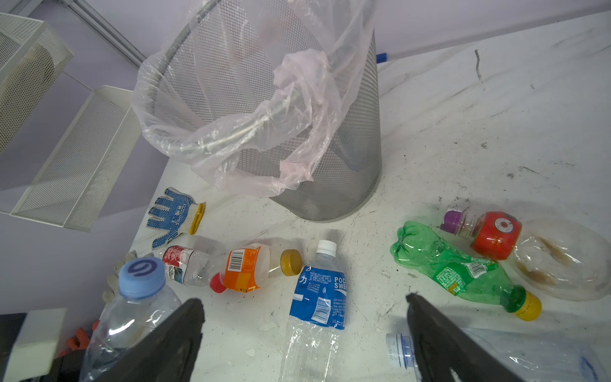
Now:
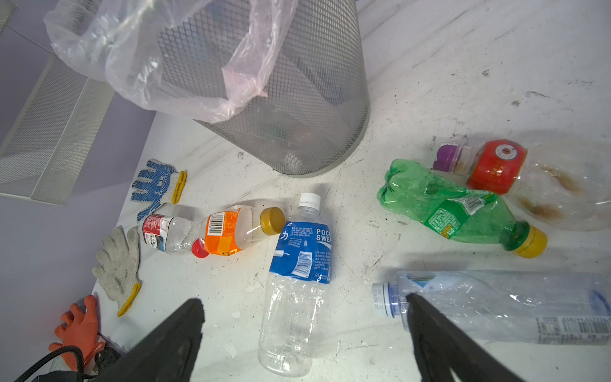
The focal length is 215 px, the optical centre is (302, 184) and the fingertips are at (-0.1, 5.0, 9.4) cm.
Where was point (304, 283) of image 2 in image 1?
[321, 328]
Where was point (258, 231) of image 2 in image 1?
[277, 271]
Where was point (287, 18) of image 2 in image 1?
[335, 129]
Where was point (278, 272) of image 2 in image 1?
[298, 316]
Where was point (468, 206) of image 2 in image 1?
[472, 270]
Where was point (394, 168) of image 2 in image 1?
[406, 229]
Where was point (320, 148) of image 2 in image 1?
[340, 202]
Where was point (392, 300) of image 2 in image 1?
[405, 352]
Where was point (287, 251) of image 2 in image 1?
[306, 296]
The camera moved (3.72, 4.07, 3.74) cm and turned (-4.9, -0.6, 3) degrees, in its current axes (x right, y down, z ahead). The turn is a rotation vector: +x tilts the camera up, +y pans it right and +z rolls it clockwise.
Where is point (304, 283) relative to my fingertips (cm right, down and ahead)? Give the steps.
Match in image 1: (321, 328)
Lens distortion: small
Without the rotation = (321, 328) rotated by (4.9, 0.6, -3) degrees = (329, 302)
Disparity in x = 329 - 304 = 25 px
Pixels from centre = 329 - 302 = 27 px
Depth = (focal length * move right - pixels from centre * move ahead) / disparity = (215 * 3.72 - 27 * 3.74) / 25 = (799.8 - 100.98) / 25 = 698.82 / 25 = 28.0 cm
Right of the camera: about 0.3 cm
Down from the camera: about 12.1 cm
Offset = (right, down, depth) - fingertips = (0.3, 12.1, 28.0) - (-0.1, 5.0, 9.4) = (0.4, 7.1, 18.6) cm
Between the fingers? no
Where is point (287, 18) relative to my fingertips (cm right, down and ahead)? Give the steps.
Match in image 1: (335, 129)
Lens distortion: small
Without the rotation = (335, 129) rotated by (4.9, 0.6, -3) degrees = (335, 107)
Disparity in y = 107 - 18 = 89 px
Pixels from centre = 107 - 184 = -77 px
Depth = (focal length * move down - pixels from centre * move ahead) / disparity = (215 * 4.07 - (-77) * 3.74) / 89 = (875.05 - (-287.98)) / 89 = 1163.03 / 89 = 13.1 cm
Right of the camera: about -0.9 cm
Down from the camera: about -9.5 cm
Offset = (right, down, depth) - fingertips = (-0.9, -9.5, 13.1) - (-0.1, 5.0, 9.4) = (-0.8, -14.5, 3.7) cm
Between the fingers? no
